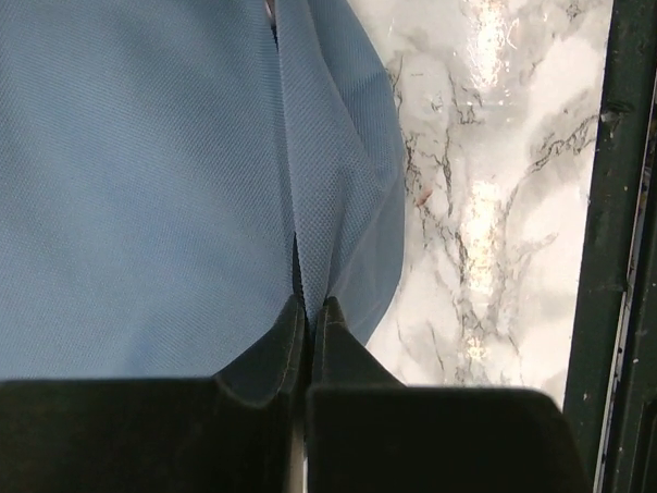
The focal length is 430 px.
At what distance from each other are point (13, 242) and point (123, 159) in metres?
0.07

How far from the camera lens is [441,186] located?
0.24m

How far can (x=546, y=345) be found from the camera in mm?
250

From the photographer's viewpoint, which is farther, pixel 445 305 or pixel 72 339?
pixel 445 305

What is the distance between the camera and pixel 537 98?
0.23 meters

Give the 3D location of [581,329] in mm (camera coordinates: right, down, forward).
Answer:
(151, 49, 250)

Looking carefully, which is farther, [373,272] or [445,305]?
[445,305]

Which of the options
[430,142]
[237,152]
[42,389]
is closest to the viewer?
[42,389]

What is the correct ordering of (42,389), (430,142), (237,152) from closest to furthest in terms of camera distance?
(42,389) < (237,152) < (430,142)

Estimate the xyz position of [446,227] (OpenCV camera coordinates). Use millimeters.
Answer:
(68, -11, 243)

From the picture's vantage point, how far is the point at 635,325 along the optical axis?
0.24m

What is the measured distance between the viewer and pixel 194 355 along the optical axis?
0.21 m

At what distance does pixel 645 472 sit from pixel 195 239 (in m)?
0.30

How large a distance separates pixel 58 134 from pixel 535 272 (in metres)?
0.26

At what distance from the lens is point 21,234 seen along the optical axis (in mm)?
202

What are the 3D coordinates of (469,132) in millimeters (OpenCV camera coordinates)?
(77, -63, 233)

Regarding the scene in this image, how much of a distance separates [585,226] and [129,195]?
0.24 m

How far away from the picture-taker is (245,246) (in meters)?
0.19

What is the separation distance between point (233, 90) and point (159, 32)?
4.0 cm

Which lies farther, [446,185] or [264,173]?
[446,185]

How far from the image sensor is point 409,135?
9.29 inches

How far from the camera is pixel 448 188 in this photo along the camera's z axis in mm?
239
